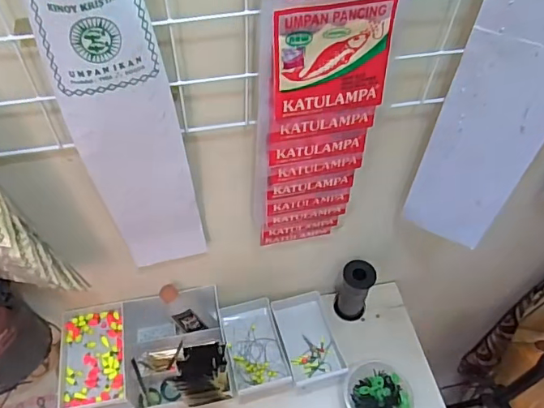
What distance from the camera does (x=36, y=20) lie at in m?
0.332

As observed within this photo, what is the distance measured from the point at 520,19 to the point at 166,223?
0.397 m

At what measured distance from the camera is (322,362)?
756 millimetres

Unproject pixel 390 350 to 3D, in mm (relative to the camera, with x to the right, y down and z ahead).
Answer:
(185, 231, 767)

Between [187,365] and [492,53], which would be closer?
[492,53]

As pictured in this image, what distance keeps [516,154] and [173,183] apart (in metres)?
0.350

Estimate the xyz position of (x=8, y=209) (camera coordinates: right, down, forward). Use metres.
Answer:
(-0.239, 0.005, 0.426)

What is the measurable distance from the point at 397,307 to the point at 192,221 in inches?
16.51

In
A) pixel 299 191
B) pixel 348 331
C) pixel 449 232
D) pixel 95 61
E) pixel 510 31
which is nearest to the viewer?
pixel 95 61

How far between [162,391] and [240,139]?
1.417 feet

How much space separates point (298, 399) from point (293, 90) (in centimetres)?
50.9

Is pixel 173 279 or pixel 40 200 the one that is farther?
pixel 173 279

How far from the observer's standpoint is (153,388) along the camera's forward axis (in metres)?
0.712

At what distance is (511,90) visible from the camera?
0.448 m

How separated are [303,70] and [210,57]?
3.25 inches

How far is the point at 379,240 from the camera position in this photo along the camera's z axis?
0.692 m

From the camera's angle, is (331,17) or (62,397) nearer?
(331,17)

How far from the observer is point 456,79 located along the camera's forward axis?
464 millimetres

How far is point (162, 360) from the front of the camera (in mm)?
746

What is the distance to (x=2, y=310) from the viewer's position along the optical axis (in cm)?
54.7

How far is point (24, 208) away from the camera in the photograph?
1.776 feet

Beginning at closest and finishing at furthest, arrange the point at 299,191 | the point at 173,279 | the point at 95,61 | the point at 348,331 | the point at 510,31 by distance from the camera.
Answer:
the point at 95,61 → the point at 510,31 → the point at 299,191 → the point at 173,279 → the point at 348,331

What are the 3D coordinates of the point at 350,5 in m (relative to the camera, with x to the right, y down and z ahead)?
(0.060, -0.152, 0.373)
